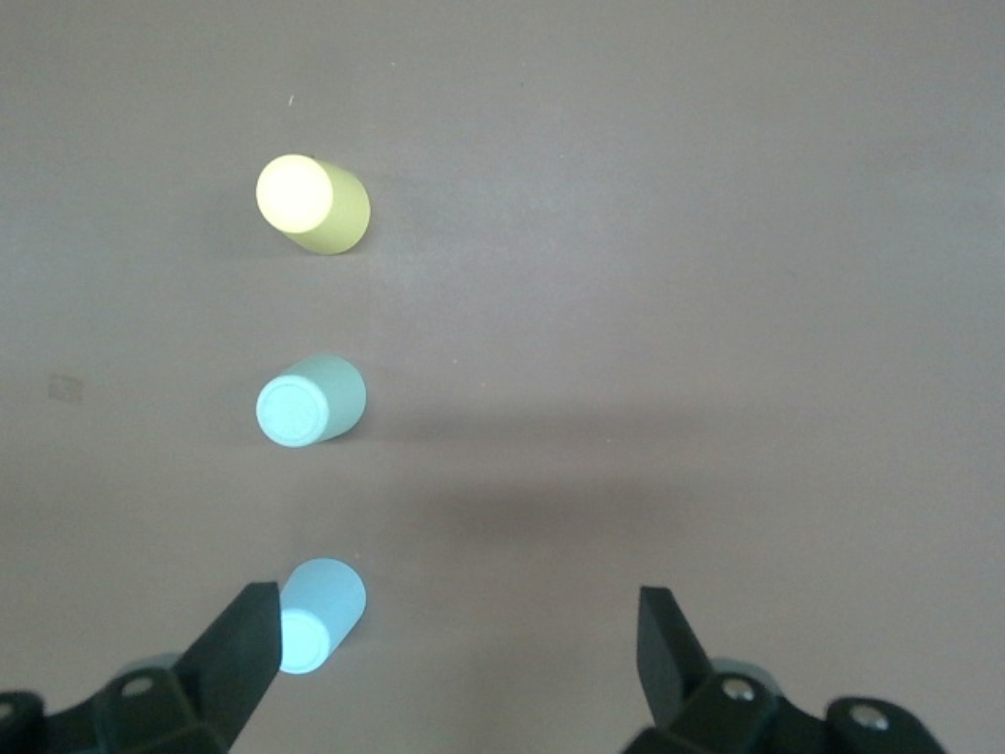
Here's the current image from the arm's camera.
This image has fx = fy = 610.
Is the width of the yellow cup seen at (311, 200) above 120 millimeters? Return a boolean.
false
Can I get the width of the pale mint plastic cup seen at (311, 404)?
I'd put it at 65 millimeters.
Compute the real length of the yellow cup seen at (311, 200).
close to 96 millimeters
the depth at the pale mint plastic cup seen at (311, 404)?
The depth is 461 millimeters.
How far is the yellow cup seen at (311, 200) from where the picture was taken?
The depth is 443 millimeters.
